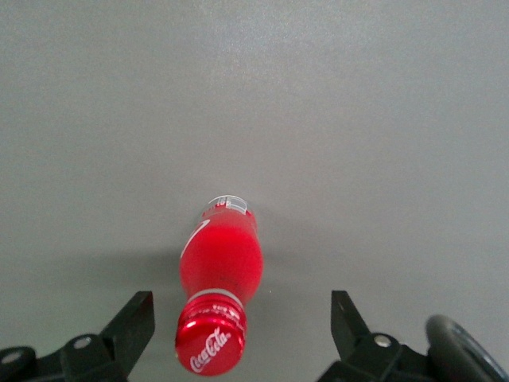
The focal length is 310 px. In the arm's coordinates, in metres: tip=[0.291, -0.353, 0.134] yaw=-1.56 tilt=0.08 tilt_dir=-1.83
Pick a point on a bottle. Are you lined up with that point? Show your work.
Bottle: pixel (222, 258)
Going straight down, the gripper lands at: (238, 296)
Offset right in the image ≈ -0.007 m
Offset up in the image ≈ 0.021 m
Image right, in the arm's axes = (cos(yaw), sin(yaw)) = (cos(-1.56), sin(-1.56)) = (0.011, -1.000)
Image up, in the arm's axes = (-sin(yaw), cos(yaw)) = (1.000, 0.011)
Move = offset right × image right + offset up × image up = -0.007 × (0.011, -1.000) + 0.021 × (1.000, 0.011) = (0.021, 0.007) m
Goal = tip + move = (0.291, -0.353) + (0.021, 0.007) = (0.312, -0.346) m
Length of the move = √(0.021² + 0.007²) = 0.022 m
Lined up (within 0.02 m)? 0.022 ≥ 0.02, so no
